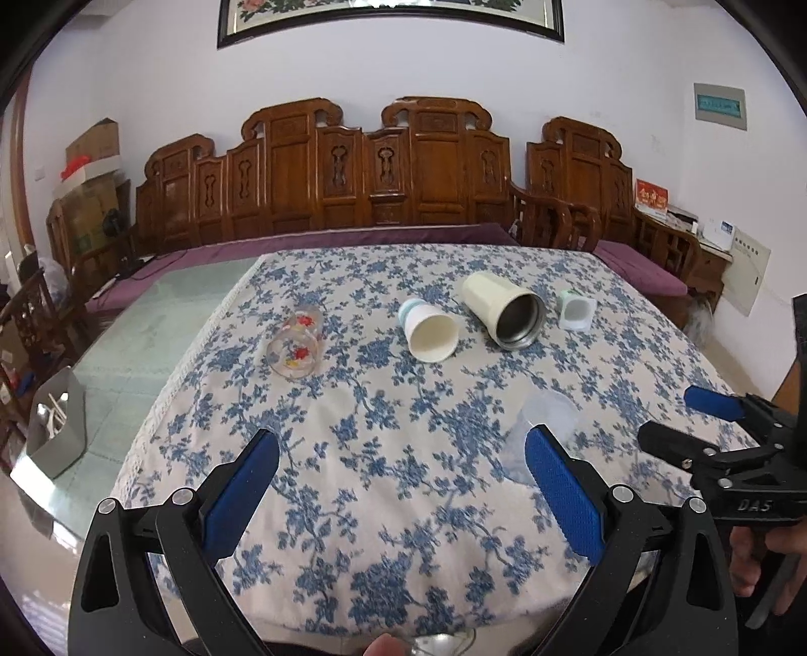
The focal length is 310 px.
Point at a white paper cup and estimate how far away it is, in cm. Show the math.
Position in the image: (428, 331)
Opposite edges: (405, 337), (455, 320)
Size in the image = sqrt((455 - 405)^2 + (337 - 320)^2) = 53 px
True size: about 6.9 cm
Depth = focal length * true size / size in the image = 310 * 6.9 / 53 = 40.4 cm
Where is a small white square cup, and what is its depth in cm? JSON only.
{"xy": [575, 310], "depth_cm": 46.7}
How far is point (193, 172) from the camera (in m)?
1.19
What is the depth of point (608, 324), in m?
0.50
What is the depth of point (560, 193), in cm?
131.4
